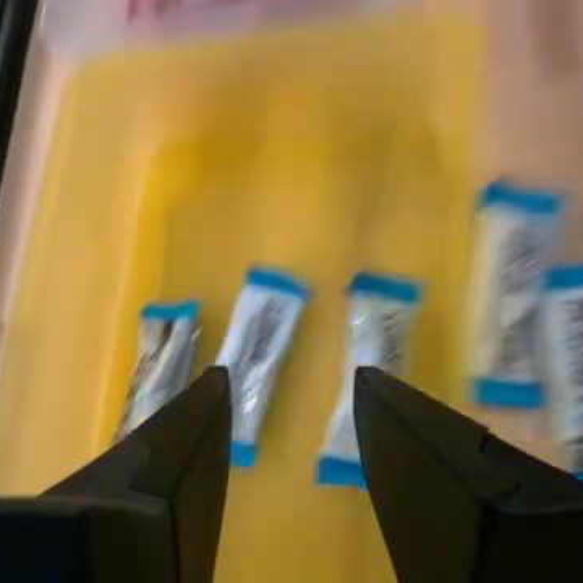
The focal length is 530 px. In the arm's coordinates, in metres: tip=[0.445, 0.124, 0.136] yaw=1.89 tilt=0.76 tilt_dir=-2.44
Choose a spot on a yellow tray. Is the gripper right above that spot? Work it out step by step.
Yellow tray: pixel (258, 180)
Spot straight below the gripper: (374, 438)
Offset right in the image ≈ -0.048 m
Offset up in the image ≈ 0.134 m
Image right, in the arm's axes = (cos(yaw), sin(yaw)) = (cos(1.89), sin(1.89)) = (-0.314, 0.949)
Image up, in the arm's axes = (-sin(yaw), cos(yaw)) = (-0.949, -0.314)
Move = offset right × image right + offset up × image up = -0.048 × (-0.314, 0.949) + 0.134 × (-0.949, -0.314) = (-0.112, -0.088) m
Goal = tip + move = (0.445, 0.124) + (-0.112, -0.088) = (0.333, 0.036) m
Distance to move = √((-0.112)² + (-0.088)²) = 0.142 m
Lined up (within 0.02 m)? 0.142 ≥ 0.02, so no
